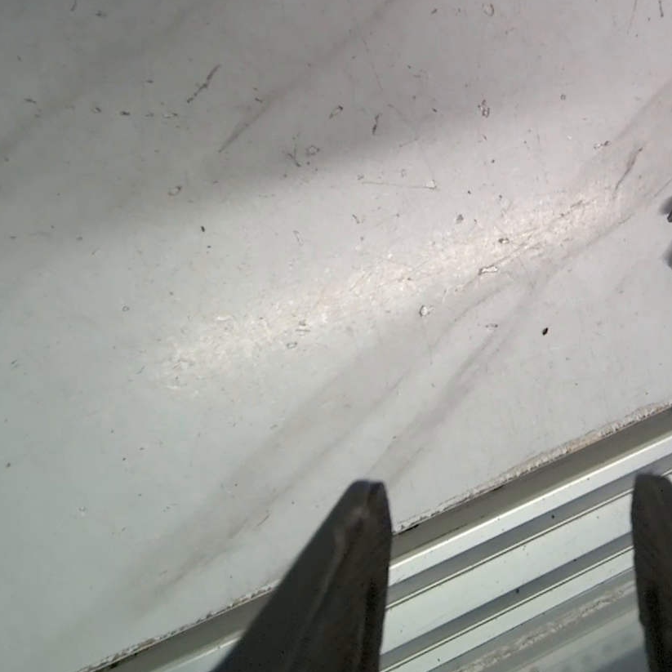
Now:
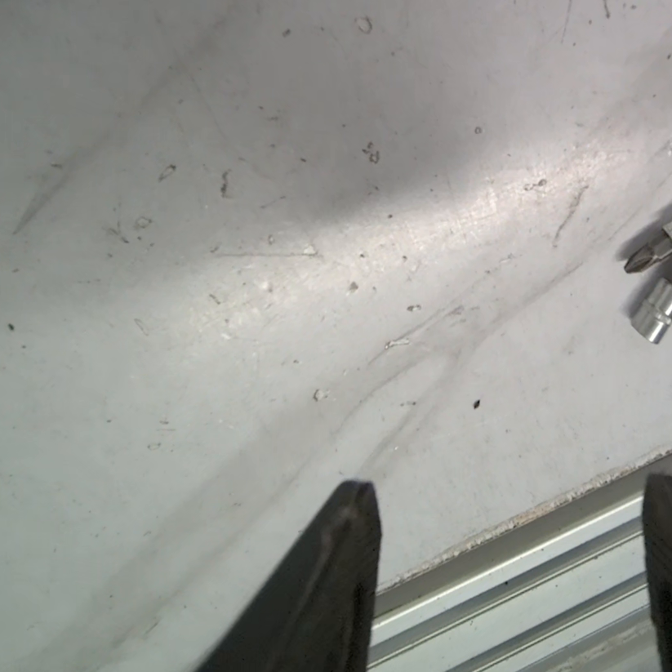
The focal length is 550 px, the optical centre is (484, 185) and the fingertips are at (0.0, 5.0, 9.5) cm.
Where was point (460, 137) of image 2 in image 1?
[550, 101]
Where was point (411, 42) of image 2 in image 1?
[520, 25]
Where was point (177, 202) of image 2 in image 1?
[339, 136]
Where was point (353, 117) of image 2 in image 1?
[474, 80]
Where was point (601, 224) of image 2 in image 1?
[650, 182]
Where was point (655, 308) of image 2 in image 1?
out of view
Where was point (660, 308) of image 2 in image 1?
out of view
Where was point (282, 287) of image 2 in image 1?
[407, 214]
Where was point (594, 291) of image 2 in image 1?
[643, 238]
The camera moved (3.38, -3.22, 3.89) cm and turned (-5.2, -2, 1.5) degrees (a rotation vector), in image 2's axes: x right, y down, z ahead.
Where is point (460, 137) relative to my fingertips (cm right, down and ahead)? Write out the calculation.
Match in image 1: (550, 101)
Lens distortion: small
Corrected for the turn = (550, 101) rotated by (5.2, 2, -1.5) degrees = (568, 47)
Parallax in x = 568 - 460 = 108 px
Pixels from centre = 568 - 484 = 84 px
Depth = (focal length × move right - pixels from centre × move ahead) / parallax = (550 × 3.38 - 84 × 3.89) / 108 = (1859 - 326.76) / 108 = 1532.24 / 108 = 14.2 cm
Right of the camera = (x - centre x) × depth / focal length = (460 - 484) × 14.2 / 550 = -0.6 cm
Down from the camera = (y - centre y) × depth / focal length = (137 - 185) × 14.2 / 550 = -1.2 cm
Offset = (right, down, depth) - fingertips = (-0.6, -1.2, 14.2) - (0.0, 5.0, 9.5) = (-0.6, -6.2, 4.7) cm
If I closed now, would that point be between the fingertips? no
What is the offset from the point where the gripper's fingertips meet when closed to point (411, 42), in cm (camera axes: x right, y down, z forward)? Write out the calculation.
Match in image 1: (520, 25)
Lens distortion: small
Corrected for the turn = (520, 25) rotated by (5.2, 2, -1.5) degrees = (536, -32)
Parallax in x = 536 - 411 = 125 px
Pixels from centre = 536 - 484 = 52 px
Depth = (focal length × move right - pixels from centre × move ahead) / parallax = (550 × 3.38 - 52 × 3.89) / 125 = (1859 - 202.28) / 125 = 1656.72 / 125 = 13.3 cm
Right of the camera ≈ -1.8 cm
Down from the camera ≈ -3.2 cm
Offset = (right, down, depth) - fingertips = (-1.8, -3.2, 13.3) - (0.0, 5.0, 9.5) = (-1.8, -8.2, 3.8) cm
If I closed now, would that point be between the fingertips? no
